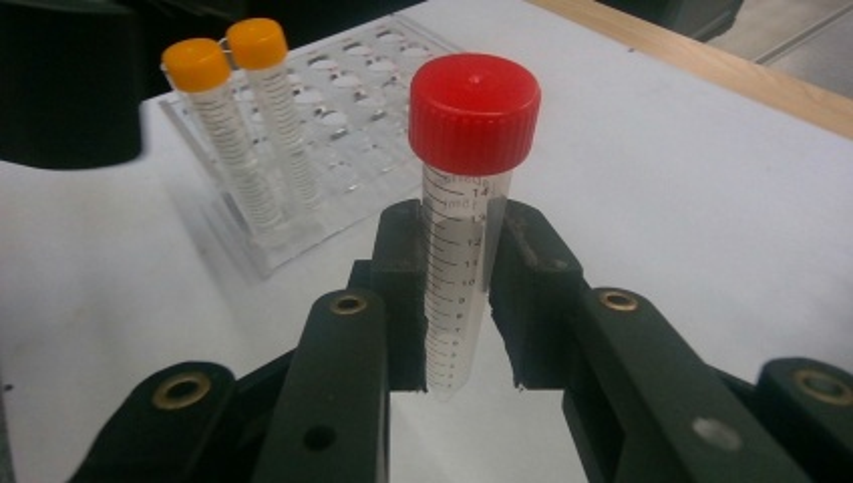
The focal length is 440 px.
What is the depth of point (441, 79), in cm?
6.6
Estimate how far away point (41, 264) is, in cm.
25.1
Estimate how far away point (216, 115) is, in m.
0.173
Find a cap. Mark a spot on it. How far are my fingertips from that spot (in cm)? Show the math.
Where the fingertips would meet: pixel (460, 267), depth ≈ 11.2 cm
Cap: pixel (475, 95), depth ≈ 6.4 cm
Forward = object depth − fingertip depth = 6.4 − 11.2 = -4.8 cm
Right of the fingertips ≈ -0.2 cm
Down from the fingertips ≈ -2.8 cm
Total distance = √(forward² + right² + down²) = √((-4.8)² + (-0.2)² + (-2.8)²) = 5.6 cm
